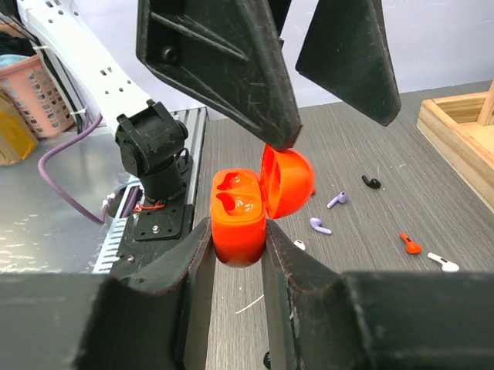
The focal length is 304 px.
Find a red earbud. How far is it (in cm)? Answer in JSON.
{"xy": [410, 244], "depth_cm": 35.6}
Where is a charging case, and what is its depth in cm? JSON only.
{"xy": [236, 219], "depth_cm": 10.5}
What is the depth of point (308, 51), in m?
0.188
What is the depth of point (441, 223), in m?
0.384
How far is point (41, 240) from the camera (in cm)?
46.4
